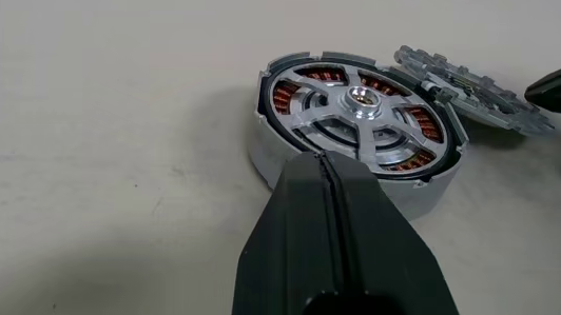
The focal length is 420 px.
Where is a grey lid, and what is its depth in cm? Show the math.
Pixel: (472, 94)
Opposite edges: (395, 59), (551, 132)
Apparent size = sqrt((551 - 395)^2 + (132 - 59)^2) = 172 px
Real size ≈ 9.2 cm
Distance = focal length * real size / apparent size = 420 * 9.2 / 172 = 22.5 cm
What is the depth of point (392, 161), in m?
0.159
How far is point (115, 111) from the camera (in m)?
0.187
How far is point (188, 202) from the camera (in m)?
0.156
